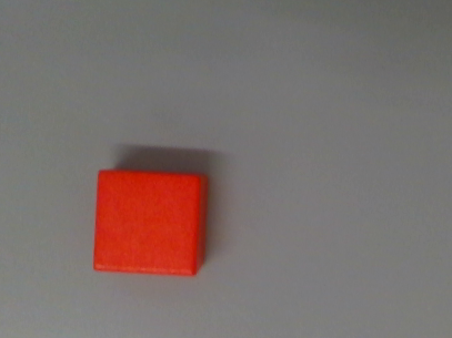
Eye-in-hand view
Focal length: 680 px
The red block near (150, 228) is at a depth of 292 millimeters.
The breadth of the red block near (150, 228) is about 46 millimeters.
